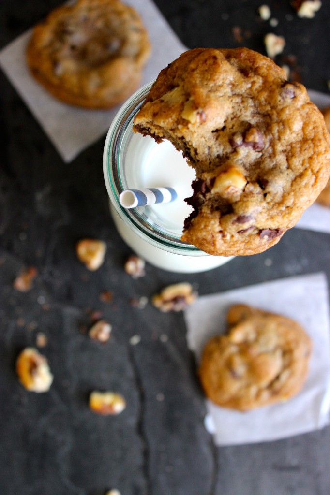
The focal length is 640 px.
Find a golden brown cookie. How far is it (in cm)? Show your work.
Position in the image: (255, 359)
Opposite edges: (203, 388), (305, 332)
Apparent size = √((305 − 203)² + (388 − 332)²) = 116 px
Actual size ≈ 8.3 cm
Distance = focal length × actual size ÷ apparent size = 640 × 8.3 ÷ 116 = 45.8 cm
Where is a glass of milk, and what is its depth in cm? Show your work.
Position in the image: (143, 173)
Opposite edges: (119, 109), (180, 271)
Apparent size = √((180 − 119)² + (271 − 109)²) = 173 px
Actual size ≈ 10.1 cm
Distance = focal length × actual size ÷ apparent size = 640 × 10.1 ÷ 173 = 37.4 cm
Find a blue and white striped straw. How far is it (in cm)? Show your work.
Position in the image: (146, 196)
Opposite edges: (119, 199), (176, 193)
Apparent size = √((176 − 119)² + (199 − 193)²) = 57 px
Actual size ≈ 2.9 cm
Distance = focal length × actual size ÷ apparent size = 640 × 2.9 ÷ 57 = 32.6 cm
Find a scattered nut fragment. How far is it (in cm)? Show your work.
Position in the image: (34, 371)
Opposite edges: (23, 349), (43, 391)
Apparent size = √((43 − 23)² + (391 − 349)²) = 47 px
Actual size ≈ 3.4 cm
Distance = focal length × actual size ÷ apparent size = 640 × 3.4 ÷ 47 = 46.3 cm
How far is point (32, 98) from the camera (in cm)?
46.1
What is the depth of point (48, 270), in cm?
46.9
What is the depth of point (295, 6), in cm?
46.8
